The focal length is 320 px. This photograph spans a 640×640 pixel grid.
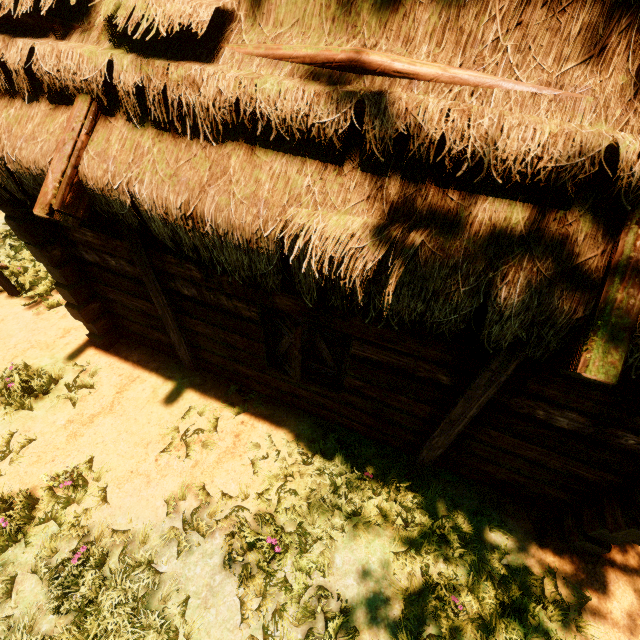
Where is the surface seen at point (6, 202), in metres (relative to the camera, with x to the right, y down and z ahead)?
(-3.68, -1.38, 3.75)

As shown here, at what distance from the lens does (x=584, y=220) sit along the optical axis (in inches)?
74.8

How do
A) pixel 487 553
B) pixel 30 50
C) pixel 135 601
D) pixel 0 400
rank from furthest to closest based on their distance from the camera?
pixel 0 400, pixel 487 553, pixel 135 601, pixel 30 50

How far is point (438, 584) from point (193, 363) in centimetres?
449

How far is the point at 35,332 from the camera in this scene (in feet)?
19.4

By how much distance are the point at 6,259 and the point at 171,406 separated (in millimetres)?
5918

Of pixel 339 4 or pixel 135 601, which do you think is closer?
pixel 339 4

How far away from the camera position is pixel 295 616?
11.0 feet

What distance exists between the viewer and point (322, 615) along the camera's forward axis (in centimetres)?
351

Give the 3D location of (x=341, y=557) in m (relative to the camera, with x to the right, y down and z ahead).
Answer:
(0.26, 2.86, 3.86)

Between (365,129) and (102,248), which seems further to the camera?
(102,248)

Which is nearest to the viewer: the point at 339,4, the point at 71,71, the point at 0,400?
the point at 339,4

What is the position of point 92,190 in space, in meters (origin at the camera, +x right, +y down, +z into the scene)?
(-1.97, -1.12, 2.78)

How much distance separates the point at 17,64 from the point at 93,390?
4.28 m

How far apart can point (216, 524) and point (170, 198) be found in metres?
3.78

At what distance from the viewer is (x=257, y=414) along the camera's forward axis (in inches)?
198

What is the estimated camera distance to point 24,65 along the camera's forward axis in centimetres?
283

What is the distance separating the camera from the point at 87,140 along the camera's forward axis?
106 inches

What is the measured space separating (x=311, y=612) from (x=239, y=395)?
290 cm

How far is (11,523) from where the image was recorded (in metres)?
3.81

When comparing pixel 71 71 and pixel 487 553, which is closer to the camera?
pixel 71 71

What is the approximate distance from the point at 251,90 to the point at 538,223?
2.08 m

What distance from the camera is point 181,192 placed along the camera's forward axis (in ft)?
8.21
